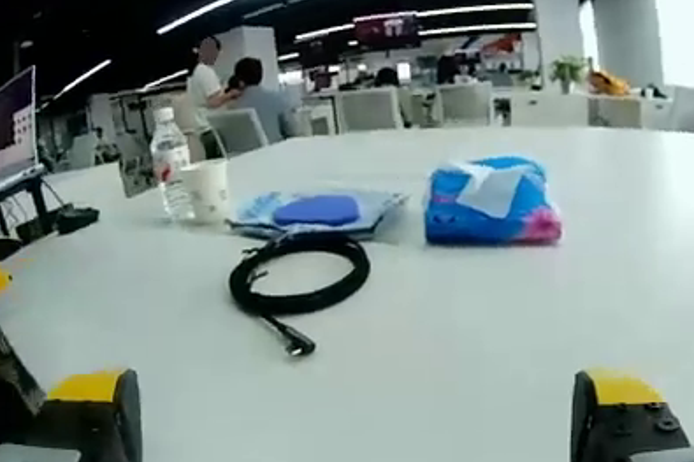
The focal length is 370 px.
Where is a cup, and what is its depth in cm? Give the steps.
Pixel: (206, 178)
Edge pixels: (202, 162), (208, 224)
Size in the image = √((208 − 202)² + (224 − 162)²) = 62 px
Real size ≈ 8.7 cm
Depth = focal length × real size ÷ size in the image = 370 × 8.7 ÷ 62 = 51.9 cm
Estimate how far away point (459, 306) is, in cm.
25.9
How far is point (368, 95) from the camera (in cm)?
272.2
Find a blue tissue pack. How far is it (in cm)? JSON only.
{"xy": [484, 201], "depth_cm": 33.3}
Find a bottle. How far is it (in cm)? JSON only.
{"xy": [167, 144], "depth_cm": 52.2}
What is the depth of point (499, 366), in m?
0.192
